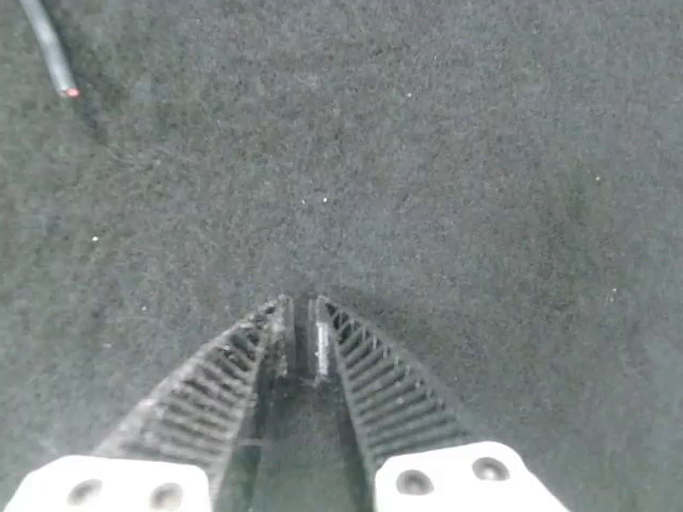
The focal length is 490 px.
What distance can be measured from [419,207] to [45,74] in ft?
0.339

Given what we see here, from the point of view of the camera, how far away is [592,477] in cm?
14.8

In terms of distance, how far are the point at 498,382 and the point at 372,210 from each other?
0.203ft

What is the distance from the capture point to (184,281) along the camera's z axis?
0.125 m

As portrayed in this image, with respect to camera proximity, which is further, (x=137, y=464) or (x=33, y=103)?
(x=33, y=103)

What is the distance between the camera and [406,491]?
0.260 ft

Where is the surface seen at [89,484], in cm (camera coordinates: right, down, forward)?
(-3.9, 3.6, 7.6)

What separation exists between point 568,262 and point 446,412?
7.7cm

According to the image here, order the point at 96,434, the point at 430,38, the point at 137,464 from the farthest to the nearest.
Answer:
the point at 430,38 → the point at 96,434 → the point at 137,464

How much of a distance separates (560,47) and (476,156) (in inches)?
1.72

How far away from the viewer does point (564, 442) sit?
146 millimetres

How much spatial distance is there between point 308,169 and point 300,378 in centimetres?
5.7

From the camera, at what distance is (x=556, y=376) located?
0.146m

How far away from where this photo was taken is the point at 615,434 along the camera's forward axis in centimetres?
15.0

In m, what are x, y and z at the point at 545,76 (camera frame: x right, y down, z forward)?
(0.061, -0.054, 0.147)

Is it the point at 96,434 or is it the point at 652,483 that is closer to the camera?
the point at 96,434

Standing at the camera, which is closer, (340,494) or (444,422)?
(444,422)

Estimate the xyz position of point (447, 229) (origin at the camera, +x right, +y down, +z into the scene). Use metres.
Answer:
(0.030, -0.008, 0.140)

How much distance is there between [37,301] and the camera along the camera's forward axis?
0.389 feet

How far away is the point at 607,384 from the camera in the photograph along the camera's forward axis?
15.0cm

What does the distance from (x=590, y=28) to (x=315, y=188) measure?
100 millimetres

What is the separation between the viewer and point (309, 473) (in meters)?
0.133

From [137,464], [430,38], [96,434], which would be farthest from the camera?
[430,38]
